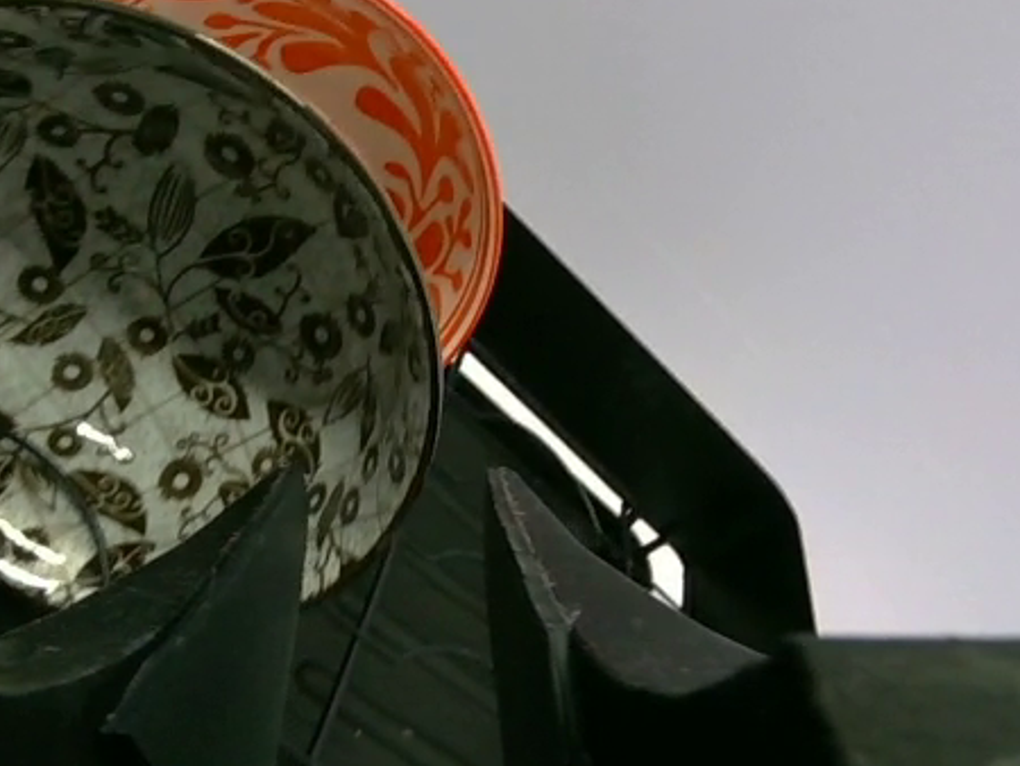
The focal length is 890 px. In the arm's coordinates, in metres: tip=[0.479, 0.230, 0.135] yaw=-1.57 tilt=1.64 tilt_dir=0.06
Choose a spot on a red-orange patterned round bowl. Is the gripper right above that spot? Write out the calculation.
Red-orange patterned round bowl: at (309, 21)
Going straight down, the gripper lands at: (130, 692)
Error right in the picture ≈ -0.039 m (measured in the arm's xy plane; from this camera angle, the point appears right of the landing spot)
Error up in the picture ≈ 0.100 m
Picture right, in the arm's axes = (cos(yaw), sin(yaw)) = (cos(-1.57), sin(-1.57)) = (0.001, -1.000)
Picture up, in the arm's axes = (-sin(yaw), cos(yaw)) = (1.000, 0.001)
Move = error right × picture right + error up × picture up = -0.039 × (0.001, -1.000) + 0.100 × (1.000, 0.001) = (0.100, 0.039) m
Target = tip + move = (0.479, 0.230) + (0.100, 0.039) = (0.579, 0.269) m
Distance to move = √(0.100² + 0.039²) = 0.107 m
Lined up (within 0.02 m)? 0.107 ≥ 0.02, so no
